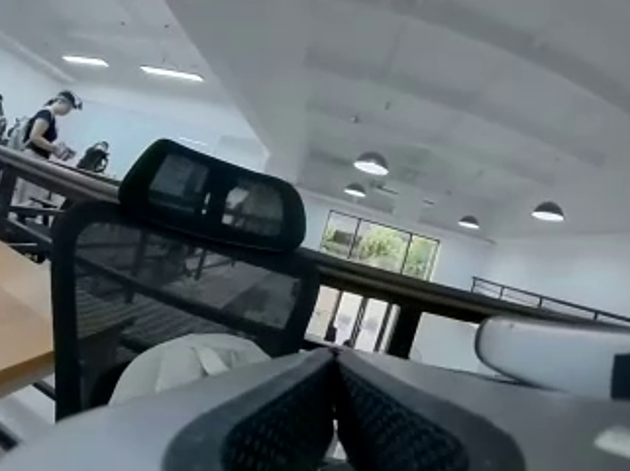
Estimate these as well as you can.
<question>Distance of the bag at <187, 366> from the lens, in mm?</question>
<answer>365 millimetres</answer>
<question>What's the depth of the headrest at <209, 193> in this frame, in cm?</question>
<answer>56.3 centimetres</answer>
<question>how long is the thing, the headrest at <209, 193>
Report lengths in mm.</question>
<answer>347 millimetres</answer>
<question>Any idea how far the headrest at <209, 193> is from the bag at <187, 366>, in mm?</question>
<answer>321 millimetres</answer>
